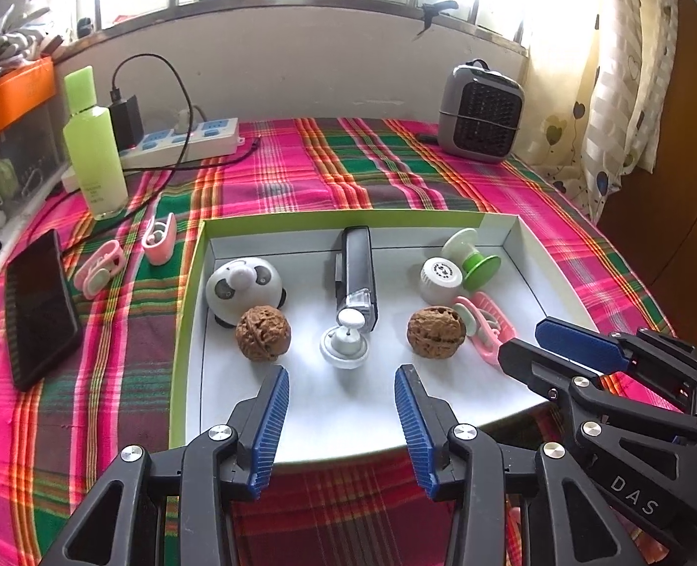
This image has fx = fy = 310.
How much distance lies between point [228, 153] and point [186, 221], point to point? I need it in meters. Roughly 0.136 m
Compute the depth of point [520, 252] in camera coordinates. I need it in meters. Roughly 0.226 m
Is point [420, 341] more than 0.06 m from where the picture was taken? Yep
